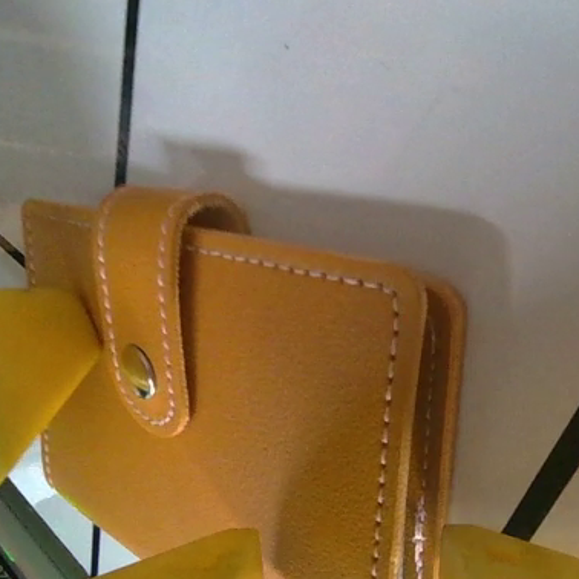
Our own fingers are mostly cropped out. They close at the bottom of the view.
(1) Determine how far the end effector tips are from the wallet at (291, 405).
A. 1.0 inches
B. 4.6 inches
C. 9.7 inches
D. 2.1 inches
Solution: A. 1.0 inches
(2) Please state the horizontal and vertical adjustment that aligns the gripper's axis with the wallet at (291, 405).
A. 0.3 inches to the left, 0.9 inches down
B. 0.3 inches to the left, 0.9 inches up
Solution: B. 0.3 inches to the left, 0.9 inches up
